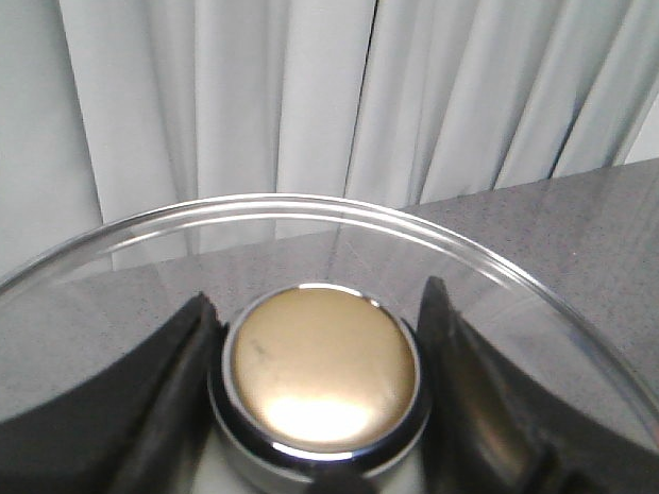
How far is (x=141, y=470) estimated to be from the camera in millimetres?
75

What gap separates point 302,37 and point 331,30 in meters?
0.029

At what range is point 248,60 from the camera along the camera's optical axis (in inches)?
19.51

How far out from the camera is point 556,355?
0.564 feet

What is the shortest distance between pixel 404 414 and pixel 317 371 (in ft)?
0.057

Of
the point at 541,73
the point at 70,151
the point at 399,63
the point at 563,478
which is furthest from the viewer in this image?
the point at 541,73

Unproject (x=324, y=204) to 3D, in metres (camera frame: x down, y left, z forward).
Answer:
(-0.017, 0.002, 0.213)

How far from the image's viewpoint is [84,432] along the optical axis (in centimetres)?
6.9

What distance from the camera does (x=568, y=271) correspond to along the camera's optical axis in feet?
2.113

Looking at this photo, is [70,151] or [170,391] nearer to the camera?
[170,391]

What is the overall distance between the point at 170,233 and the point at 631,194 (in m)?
0.823

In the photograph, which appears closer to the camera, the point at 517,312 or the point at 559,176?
the point at 517,312

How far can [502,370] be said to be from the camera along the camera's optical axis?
0.287ft

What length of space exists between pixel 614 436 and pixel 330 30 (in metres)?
0.495

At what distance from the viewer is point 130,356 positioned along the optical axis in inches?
3.48

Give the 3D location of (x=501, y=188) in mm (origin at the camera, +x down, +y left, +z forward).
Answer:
(-89, -261, 792)

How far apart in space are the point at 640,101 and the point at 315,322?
891mm

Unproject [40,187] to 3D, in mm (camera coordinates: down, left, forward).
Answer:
(-55, 265, 480)

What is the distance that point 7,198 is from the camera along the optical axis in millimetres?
473

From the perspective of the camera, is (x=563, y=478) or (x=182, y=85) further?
(x=182, y=85)

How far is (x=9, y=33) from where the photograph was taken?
0.395m

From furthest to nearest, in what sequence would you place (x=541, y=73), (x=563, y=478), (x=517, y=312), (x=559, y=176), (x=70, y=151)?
1. (x=559, y=176)
2. (x=541, y=73)
3. (x=70, y=151)
4. (x=517, y=312)
5. (x=563, y=478)

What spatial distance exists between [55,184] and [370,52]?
0.339m
